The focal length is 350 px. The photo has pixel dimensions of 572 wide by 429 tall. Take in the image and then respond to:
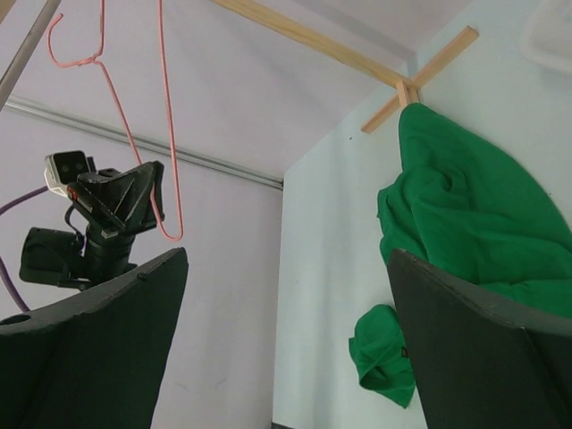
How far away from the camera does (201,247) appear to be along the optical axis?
0.99 m

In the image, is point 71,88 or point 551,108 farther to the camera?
point 71,88

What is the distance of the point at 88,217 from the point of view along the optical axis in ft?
1.35

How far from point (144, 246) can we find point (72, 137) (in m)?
0.34

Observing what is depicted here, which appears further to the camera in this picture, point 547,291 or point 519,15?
point 519,15

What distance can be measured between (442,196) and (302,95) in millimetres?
451

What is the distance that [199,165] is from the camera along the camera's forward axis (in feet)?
3.49

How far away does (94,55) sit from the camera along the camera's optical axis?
706mm

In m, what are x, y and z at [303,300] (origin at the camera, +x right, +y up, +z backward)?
(0.033, -0.204, -0.854)

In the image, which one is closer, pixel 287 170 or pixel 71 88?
pixel 71 88

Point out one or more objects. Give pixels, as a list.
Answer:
- hanger [171,134]

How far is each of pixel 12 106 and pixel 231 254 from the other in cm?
66.0

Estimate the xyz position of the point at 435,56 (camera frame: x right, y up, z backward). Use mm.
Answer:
(254, 279, -603)

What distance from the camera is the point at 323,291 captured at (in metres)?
0.79

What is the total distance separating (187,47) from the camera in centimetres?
69.7

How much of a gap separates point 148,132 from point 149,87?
0.604 feet

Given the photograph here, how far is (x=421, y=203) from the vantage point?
49.9cm

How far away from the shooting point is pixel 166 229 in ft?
3.14
